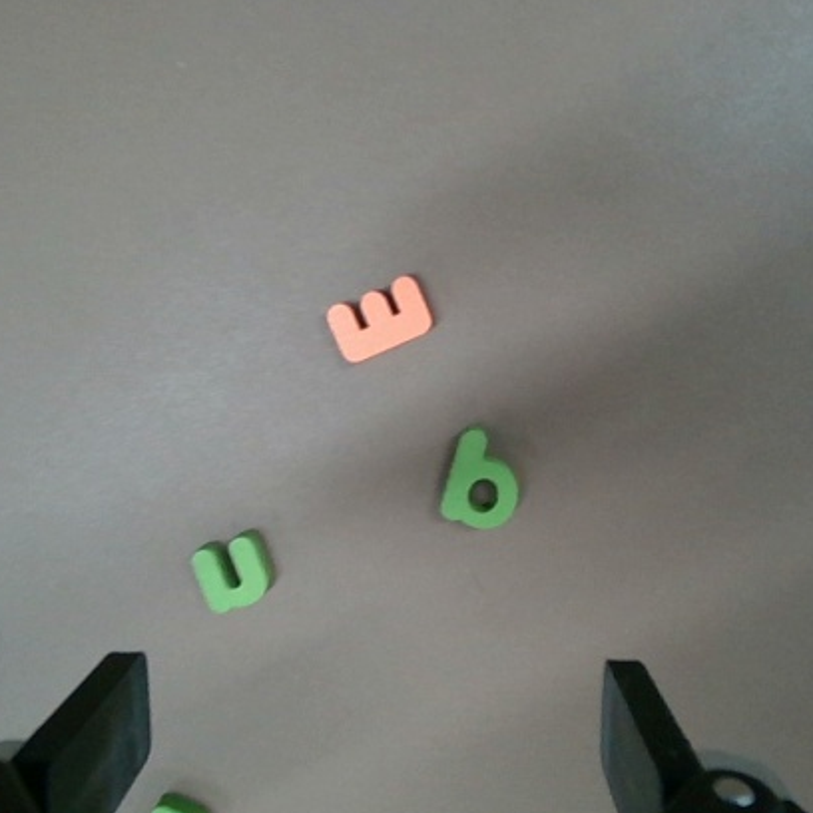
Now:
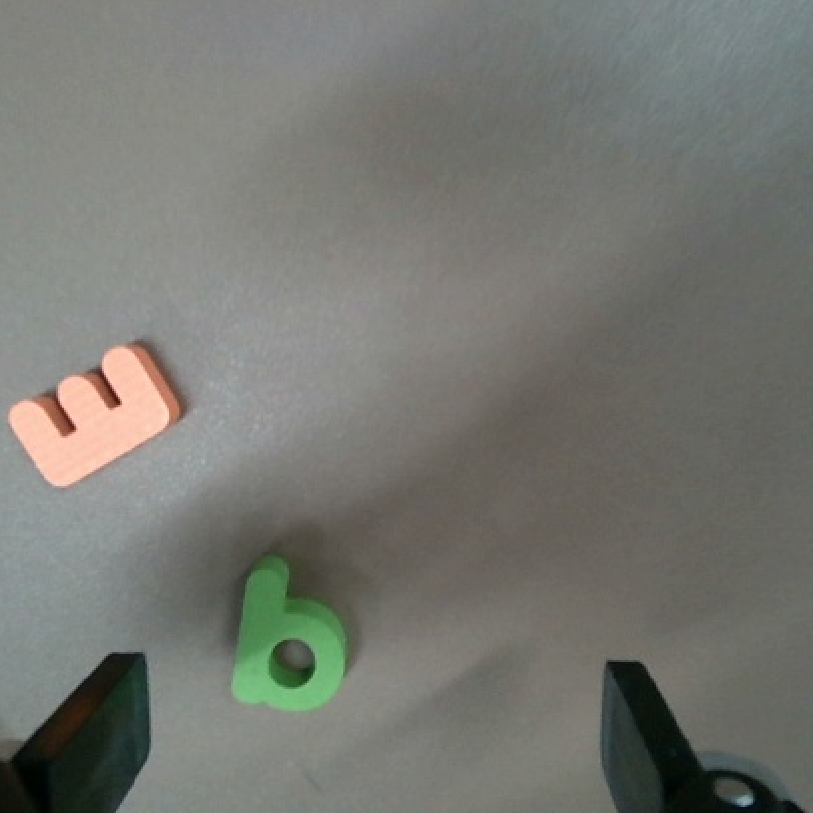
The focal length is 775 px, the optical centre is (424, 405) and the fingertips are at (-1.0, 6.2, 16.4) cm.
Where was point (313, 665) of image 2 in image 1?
[496, 499]
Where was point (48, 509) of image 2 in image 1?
[343, 376]
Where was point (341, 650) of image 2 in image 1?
[516, 491]
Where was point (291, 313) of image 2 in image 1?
[510, 267]
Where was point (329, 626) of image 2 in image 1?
[511, 474]
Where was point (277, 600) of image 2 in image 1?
[479, 452]
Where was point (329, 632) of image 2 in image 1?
[510, 478]
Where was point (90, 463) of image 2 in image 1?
[373, 349]
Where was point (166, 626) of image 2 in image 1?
[402, 463]
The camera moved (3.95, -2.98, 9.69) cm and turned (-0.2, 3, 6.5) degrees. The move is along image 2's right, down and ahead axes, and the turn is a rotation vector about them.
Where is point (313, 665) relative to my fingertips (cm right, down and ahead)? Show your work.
Match in image 1: (496, 499)
Lens distortion: small
With the camera's turn undone = (496, 499) rotated by (0.2, -3, -6.5) degrees = (465, 489)
Shift in y = 489 - 665 = -176 px
Pixels from centre = 489 - 405 = 84 px
Depth = (focal length * move down - pixels from centre * move ahead) / shift = (775 * (-2.98) - 84 * 9.69) / (-176) = (-2309.5 - 813.96) / (-176) = -3123.46 / (-176) = 17.7 cm
Right of the camera = (x - centre x) * depth / focal length = (313 - 424) * 17.7 / 775 = -2.5 cm
Down from the camera = (y - centre y) * depth / focal length = (665 - 405) * 17.7 / 775 = 5.9 cm
Offset = (right, down, depth) - fingertips = (-2.5, 5.9, 17.7) - (-1.0, 6.2, 16.4) = (-1.5, -0.3, 1.3) cm
Between the fingers? maybe
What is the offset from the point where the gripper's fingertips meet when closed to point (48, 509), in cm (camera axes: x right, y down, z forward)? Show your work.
Match in image 1: (343, 376)
Lens distortion: small
With the camera's turn undone = (343, 376) rotated by (0.2, -3, -6.5) degrees = (299, 385)
Shift in x = 299 - 48 = 251 px
Pixels from centre = 299 - 424 = -125 px
Depth = (focal length * move right - pixels from centre * move ahead) / shift = (775 * 3.95 - (-125) * 9.69) / 251 = (3061.25 - (-1211.25)) / 251 = 4272.5 / 251 = 17.0 cm
Right of the camera = (x - centre x) * depth / focal length = (48 - 424) * 17.0 / 775 = -8.2 cm
Down from the camera = (y - centre y) * depth / focal length = (509 - 405) * 17.0 / 775 = 2.3 cm
Offset = (right, down, depth) - fingertips = (-8.2, 2.3, 17.0) - (-1.0, 6.2, 16.4) = (-7.2, -3.9, 0.6) cm
Between the fingers? no
